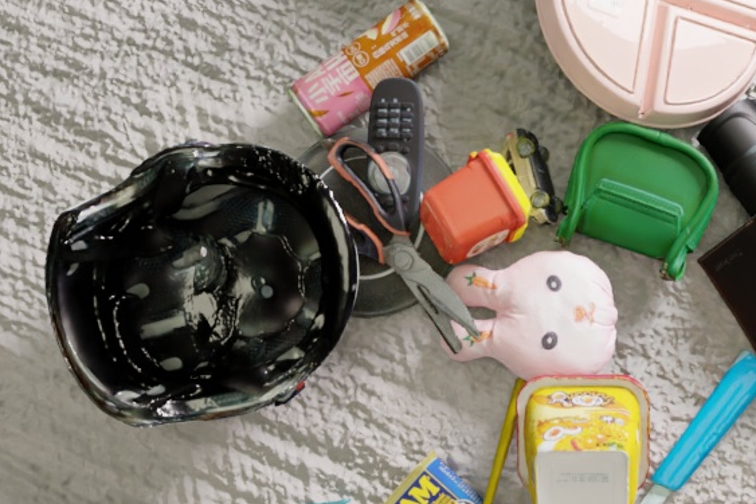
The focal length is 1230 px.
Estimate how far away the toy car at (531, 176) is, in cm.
111.3
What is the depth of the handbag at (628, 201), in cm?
109.1
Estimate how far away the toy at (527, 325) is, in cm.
109.7
